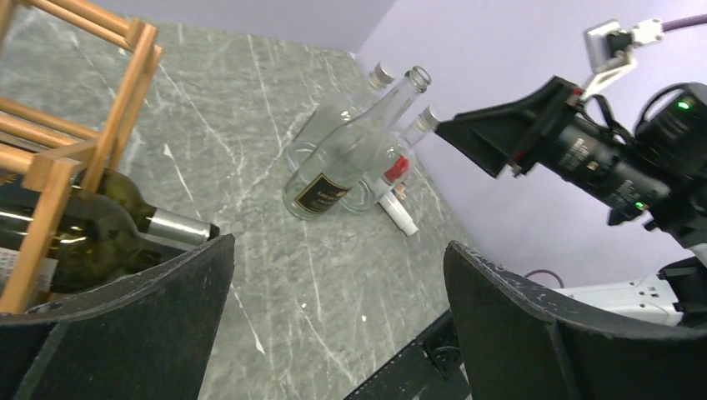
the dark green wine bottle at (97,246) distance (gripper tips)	19.9 centimetres.
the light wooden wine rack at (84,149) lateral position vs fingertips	18.6 centimetres to the left.
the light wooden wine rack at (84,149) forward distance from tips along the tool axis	10.7 centimetres.
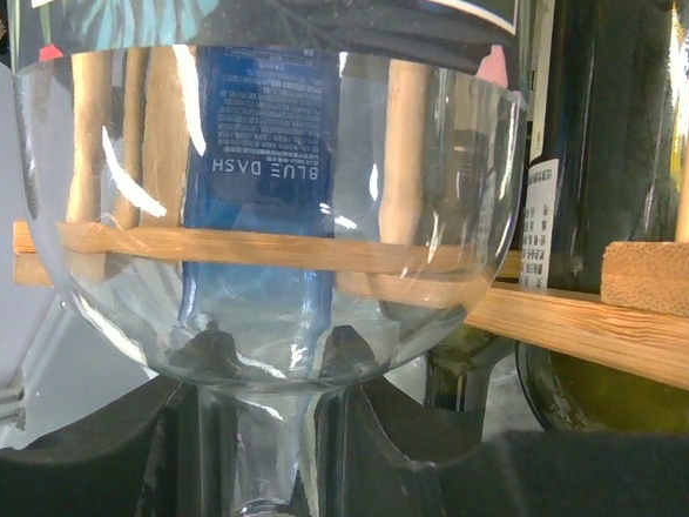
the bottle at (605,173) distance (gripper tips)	9.3 centimetres.
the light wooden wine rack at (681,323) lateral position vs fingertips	5.3 centimetres to the right.
